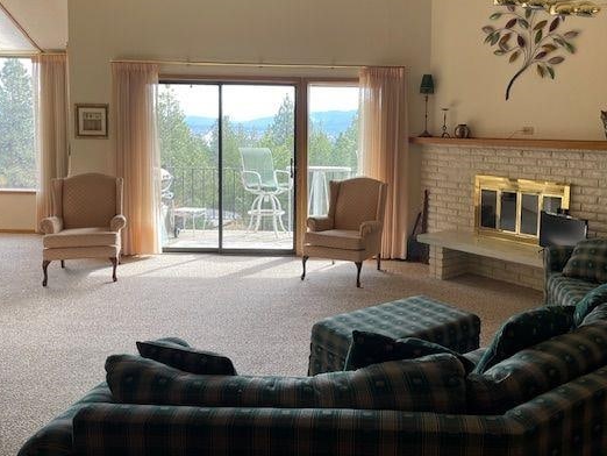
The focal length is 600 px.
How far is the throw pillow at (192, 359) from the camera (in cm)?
188.6
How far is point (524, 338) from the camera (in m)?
2.219
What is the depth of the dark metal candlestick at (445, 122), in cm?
653.9
